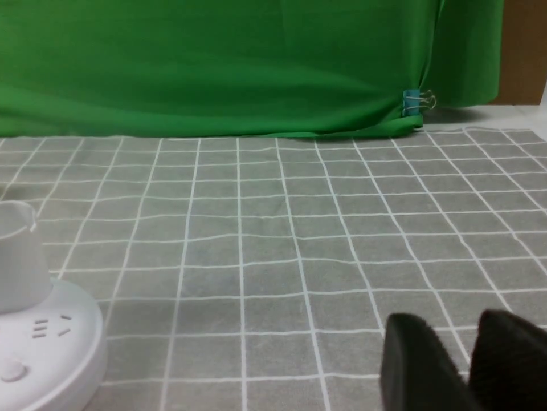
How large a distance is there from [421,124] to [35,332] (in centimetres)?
52.2

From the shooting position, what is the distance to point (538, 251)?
449 millimetres

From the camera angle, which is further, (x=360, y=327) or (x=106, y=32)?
(x=106, y=32)

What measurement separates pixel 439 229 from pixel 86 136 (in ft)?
1.45

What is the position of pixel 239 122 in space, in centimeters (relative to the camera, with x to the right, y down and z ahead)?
(-4.3, -10.6, 66.0)

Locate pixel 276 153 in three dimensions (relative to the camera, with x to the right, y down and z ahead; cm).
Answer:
(0.4, -6.1, 61.6)

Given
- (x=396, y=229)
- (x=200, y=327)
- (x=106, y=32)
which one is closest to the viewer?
(x=200, y=327)

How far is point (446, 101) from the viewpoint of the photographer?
0.70 meters

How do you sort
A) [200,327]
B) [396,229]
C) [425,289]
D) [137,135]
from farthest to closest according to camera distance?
[137,135]
[396,229]
[425,289]
[200,327]

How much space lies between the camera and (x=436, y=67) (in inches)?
26.62

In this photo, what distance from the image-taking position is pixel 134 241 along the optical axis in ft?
1.49

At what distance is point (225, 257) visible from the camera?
43.4cm

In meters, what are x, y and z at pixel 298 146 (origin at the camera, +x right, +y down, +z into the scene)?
(0.030, -0.073, 0.638)

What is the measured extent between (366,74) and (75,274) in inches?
16.51

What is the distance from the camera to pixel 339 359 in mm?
338

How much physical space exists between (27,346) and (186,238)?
0.18 metres

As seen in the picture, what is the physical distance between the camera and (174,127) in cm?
65.7

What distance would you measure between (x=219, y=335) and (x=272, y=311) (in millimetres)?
44

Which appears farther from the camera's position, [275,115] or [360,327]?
[275,115]

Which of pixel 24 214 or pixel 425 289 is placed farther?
pixel 425 289

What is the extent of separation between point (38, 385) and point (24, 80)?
0.47 m

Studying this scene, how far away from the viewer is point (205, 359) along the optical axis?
336 millimetres

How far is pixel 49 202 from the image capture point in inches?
19.92
